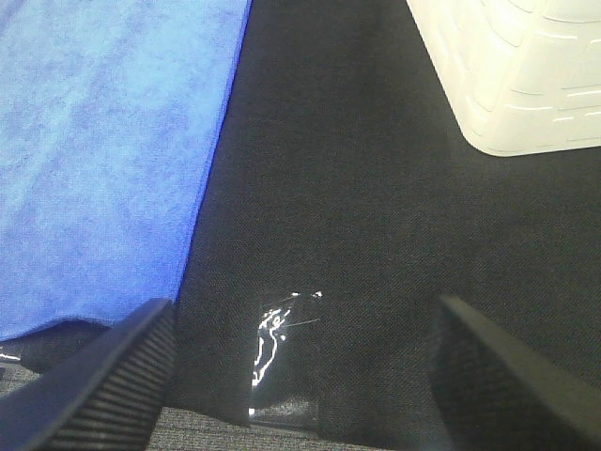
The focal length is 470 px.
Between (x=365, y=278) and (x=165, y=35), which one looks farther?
(x=165, y=35)

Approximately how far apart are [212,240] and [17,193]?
18.4cm

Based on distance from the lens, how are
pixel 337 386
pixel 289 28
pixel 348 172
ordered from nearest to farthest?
pixel 337 386 < pixel 348 172 < pixel 289 28

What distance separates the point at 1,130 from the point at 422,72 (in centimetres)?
42.1

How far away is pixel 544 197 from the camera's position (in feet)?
1.299

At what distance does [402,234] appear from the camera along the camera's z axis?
1.255 ft

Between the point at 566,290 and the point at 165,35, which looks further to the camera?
the point at 165,35

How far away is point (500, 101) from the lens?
1.205 ft

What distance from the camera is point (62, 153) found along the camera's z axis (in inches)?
17.42

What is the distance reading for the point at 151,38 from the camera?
53.7cm

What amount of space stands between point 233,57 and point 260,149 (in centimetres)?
13.8

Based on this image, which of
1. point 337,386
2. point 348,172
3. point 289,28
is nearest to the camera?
point 337,386

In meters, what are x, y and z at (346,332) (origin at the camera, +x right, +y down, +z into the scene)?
(0.033, 0.089, 0.341)

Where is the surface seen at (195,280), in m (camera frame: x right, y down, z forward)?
(-0.082, 0.056, 0.368)

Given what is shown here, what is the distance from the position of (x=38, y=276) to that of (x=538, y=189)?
1.360 feet

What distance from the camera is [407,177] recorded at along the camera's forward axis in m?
0.414

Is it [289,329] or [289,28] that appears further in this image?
[289,28]

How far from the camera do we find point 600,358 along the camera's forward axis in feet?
1.064

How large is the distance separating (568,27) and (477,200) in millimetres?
146

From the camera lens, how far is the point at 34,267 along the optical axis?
378 millimetres

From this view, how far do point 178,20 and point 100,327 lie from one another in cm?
37.1

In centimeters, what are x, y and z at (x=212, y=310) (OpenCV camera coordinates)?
(-6.6, 7.6, 35.4)

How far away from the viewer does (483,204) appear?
395 millimetres
